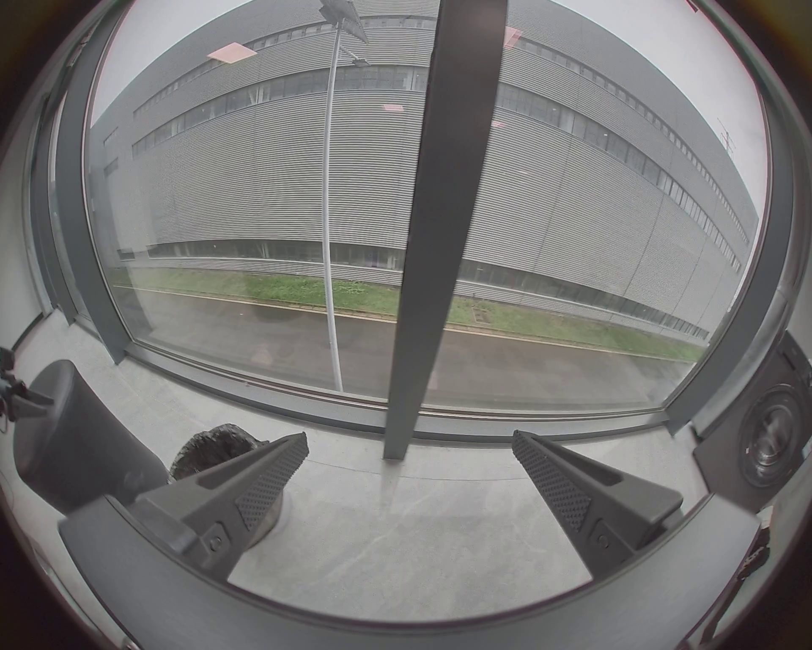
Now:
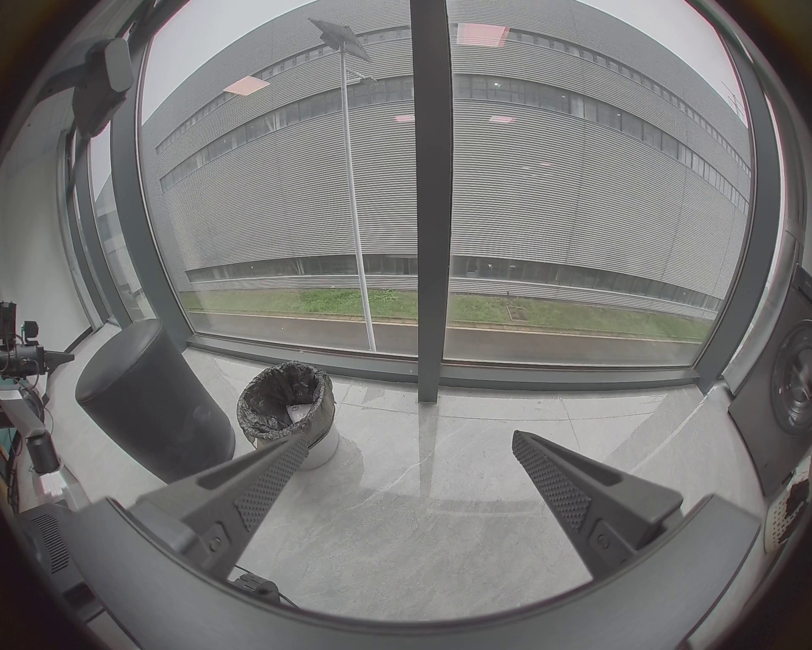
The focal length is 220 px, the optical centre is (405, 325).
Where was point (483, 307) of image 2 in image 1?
[467, 359]
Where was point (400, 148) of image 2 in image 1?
[382, 137]
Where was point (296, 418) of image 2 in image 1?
hidden
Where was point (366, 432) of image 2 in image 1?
[323, 496]
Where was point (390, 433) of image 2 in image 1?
[351, 499]
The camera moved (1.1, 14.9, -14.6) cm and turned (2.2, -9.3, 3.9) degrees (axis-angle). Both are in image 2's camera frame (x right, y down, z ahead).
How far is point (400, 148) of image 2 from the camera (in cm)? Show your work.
In image 1: (382, 137)
Lens distortion: too large to triangulate
Estimated depth: about 44.0 cm
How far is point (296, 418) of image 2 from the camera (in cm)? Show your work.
In image 1: hidden, so can't triangulate
Estimated depth: about 51.2 cm
